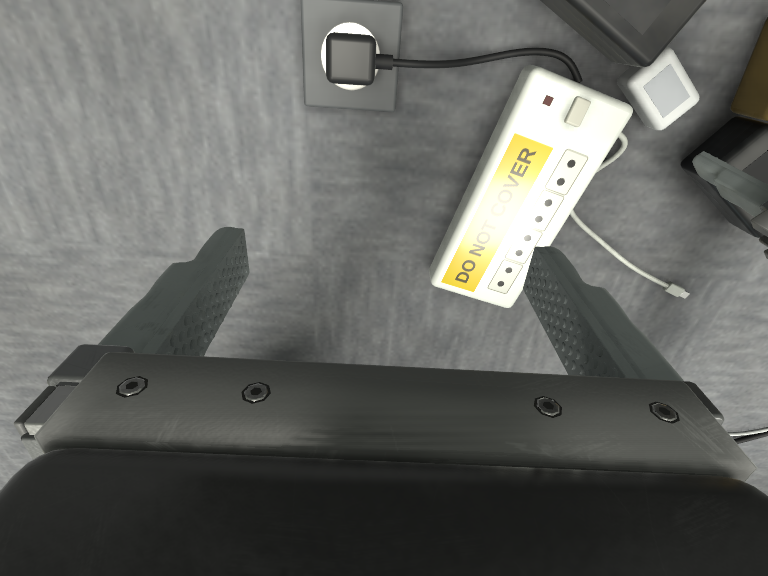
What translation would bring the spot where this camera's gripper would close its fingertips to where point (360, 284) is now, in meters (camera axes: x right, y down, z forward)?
(-0.030, 0.007, 0.326)

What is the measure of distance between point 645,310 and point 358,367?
1.771 ft

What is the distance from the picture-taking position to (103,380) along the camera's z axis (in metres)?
0.070

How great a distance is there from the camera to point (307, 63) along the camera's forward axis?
35.8 cm

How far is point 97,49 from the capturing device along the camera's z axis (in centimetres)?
36.1

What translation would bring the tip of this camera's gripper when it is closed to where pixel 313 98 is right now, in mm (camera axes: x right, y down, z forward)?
(-66, -160, 210)

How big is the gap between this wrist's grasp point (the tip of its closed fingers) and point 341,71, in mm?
236

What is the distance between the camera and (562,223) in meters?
0.409

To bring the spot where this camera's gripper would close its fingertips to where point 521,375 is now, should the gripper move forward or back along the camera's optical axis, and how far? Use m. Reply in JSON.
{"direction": "back", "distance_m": 0.085}

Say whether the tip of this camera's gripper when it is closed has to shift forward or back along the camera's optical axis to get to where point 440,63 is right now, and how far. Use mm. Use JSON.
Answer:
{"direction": "forward", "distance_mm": 181}

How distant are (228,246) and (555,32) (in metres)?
0.355

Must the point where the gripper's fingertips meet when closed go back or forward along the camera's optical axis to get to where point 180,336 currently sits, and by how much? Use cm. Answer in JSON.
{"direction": "back", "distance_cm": 5.6}

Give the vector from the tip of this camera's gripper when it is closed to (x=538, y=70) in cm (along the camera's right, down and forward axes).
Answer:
(12.4, -16.7, 17.5)

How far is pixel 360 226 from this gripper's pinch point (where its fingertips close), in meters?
0.293

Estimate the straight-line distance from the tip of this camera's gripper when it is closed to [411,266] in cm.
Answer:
31.4

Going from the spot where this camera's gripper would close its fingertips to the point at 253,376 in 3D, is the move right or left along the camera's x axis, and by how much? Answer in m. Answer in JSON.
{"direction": "left", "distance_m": 0.025}

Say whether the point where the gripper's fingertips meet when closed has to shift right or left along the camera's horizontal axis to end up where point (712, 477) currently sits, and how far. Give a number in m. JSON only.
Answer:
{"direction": "right", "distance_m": 0.048}

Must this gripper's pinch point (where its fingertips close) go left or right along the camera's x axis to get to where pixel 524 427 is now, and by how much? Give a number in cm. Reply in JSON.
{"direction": "right", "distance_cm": 2.1}

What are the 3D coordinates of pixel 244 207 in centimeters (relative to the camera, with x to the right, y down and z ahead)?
(-14.8, -8.6, 43.9)

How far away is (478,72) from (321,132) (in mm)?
154
